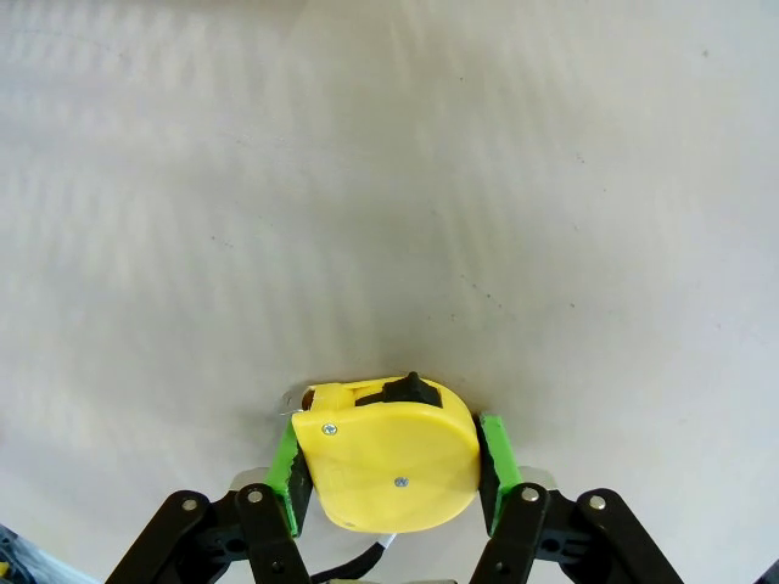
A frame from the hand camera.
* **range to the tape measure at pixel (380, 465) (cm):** 12.3
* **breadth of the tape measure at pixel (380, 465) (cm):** 5.0
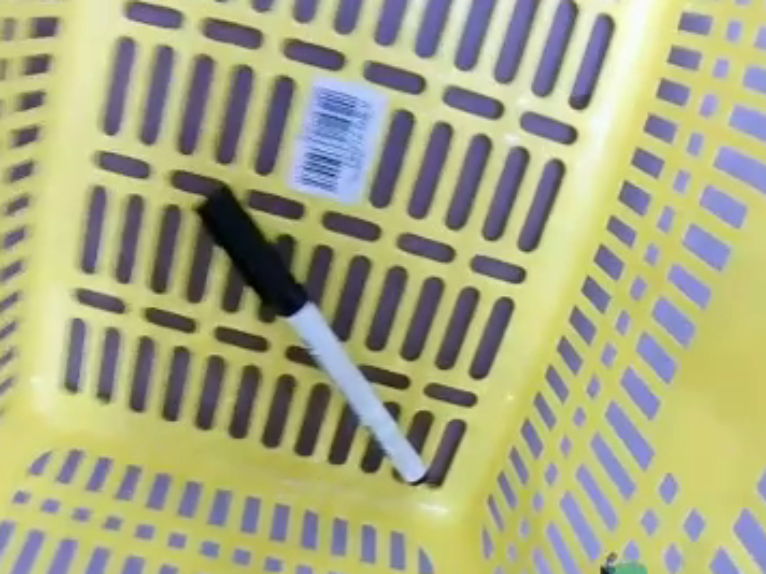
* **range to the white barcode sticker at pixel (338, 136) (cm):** 25.4
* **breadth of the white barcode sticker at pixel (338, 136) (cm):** 2.5
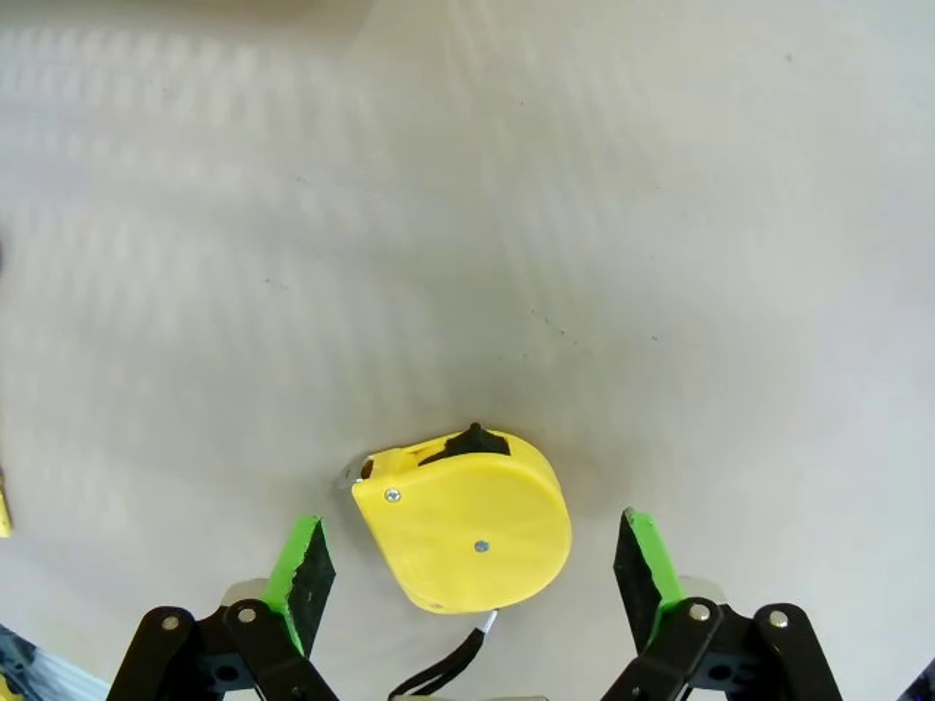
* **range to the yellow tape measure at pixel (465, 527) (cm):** 14.6
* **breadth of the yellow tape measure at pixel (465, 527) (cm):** 5.6
